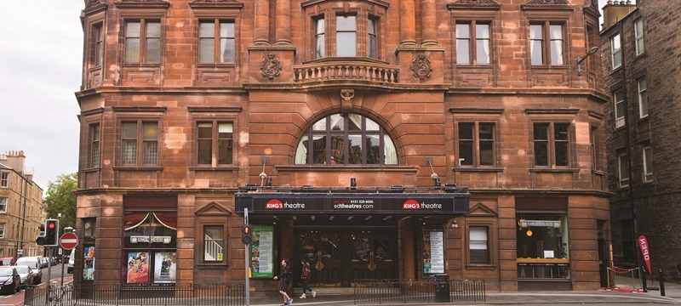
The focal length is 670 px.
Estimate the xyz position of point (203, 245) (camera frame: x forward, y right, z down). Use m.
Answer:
(27.06, -5.55, 3.76)

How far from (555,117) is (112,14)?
19233mm

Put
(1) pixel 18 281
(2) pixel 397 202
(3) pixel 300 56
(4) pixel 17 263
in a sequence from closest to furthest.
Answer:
(2) pixel 397 202 < (3) pixel 300 56 < (1) pixel 18 281 < (4) pixel 17 263

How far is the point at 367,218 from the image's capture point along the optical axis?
84.7 ft

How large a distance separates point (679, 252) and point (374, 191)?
16.2 meters

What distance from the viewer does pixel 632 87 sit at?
35.5m

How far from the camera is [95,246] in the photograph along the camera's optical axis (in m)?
27.0

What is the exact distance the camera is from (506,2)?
94.5ft

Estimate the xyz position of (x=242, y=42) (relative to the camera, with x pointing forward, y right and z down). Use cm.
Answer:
(2809, -415, -465)

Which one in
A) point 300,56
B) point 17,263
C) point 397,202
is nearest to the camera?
point 397,202

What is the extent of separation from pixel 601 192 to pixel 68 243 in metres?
21.0

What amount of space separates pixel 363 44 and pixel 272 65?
12.4ft

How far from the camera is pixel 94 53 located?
95.7ft

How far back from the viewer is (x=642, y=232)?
34.5 m

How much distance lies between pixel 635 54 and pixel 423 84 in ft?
49.2

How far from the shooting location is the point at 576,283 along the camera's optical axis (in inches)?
1072

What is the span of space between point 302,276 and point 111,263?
26.1 ft

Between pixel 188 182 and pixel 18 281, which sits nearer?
pixel 188 182

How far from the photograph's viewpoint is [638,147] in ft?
115

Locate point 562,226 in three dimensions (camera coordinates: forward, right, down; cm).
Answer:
(2802, 933, 310)

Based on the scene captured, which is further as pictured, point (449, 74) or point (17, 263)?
point (17, 263)

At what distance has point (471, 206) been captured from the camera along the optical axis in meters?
27.5

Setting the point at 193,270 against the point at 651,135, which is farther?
the point at 651,135
